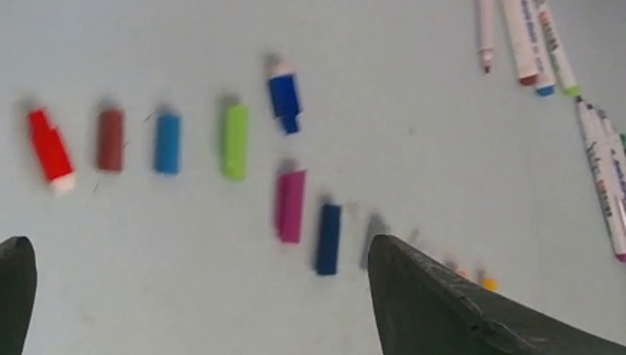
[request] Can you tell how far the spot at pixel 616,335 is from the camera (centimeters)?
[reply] That's 51.5 centimeters.
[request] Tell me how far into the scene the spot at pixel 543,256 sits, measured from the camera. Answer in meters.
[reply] Maybe 0.476 meters.
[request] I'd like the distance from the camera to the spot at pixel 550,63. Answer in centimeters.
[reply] Roughly 50.2 centimeters.
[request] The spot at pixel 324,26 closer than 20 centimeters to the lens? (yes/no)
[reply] No
